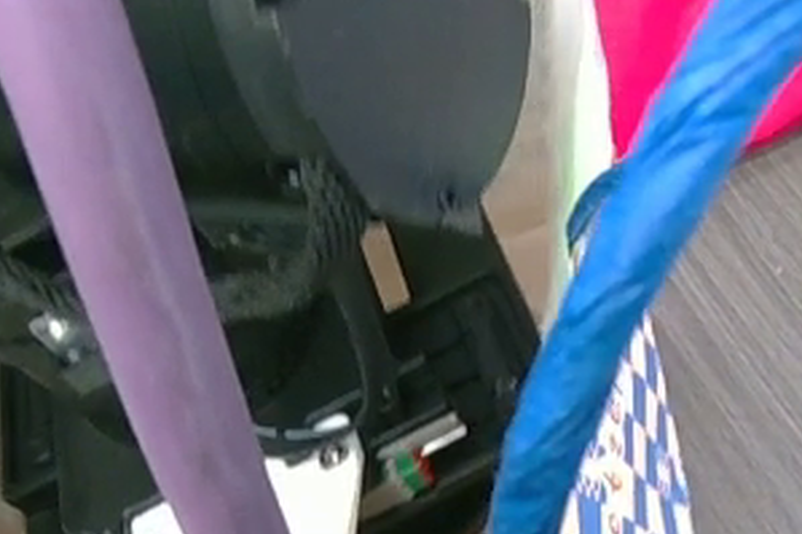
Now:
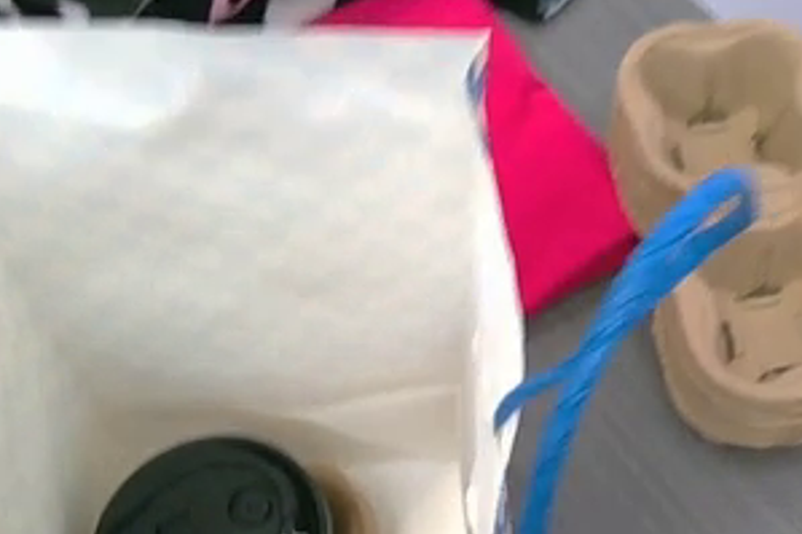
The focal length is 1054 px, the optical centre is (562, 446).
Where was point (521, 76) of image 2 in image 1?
out of view
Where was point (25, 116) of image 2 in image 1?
out of view
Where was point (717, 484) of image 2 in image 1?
out of view
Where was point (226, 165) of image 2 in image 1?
out of view
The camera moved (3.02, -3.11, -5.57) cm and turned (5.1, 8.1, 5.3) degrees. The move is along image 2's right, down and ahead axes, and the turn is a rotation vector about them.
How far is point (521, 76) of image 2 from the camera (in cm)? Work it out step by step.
In image 1: out of view, so can't triangulate
Depth ≈ 60.2 cm
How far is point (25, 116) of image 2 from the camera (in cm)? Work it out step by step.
In image 1: out of view, so can't triangulate
Depth ≈ 27.1 cm
